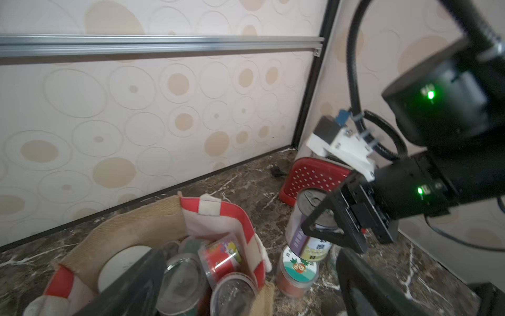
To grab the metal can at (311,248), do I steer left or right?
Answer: Right.
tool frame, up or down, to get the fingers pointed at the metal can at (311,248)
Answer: Down.
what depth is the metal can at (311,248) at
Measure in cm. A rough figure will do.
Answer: 27 centimetres.
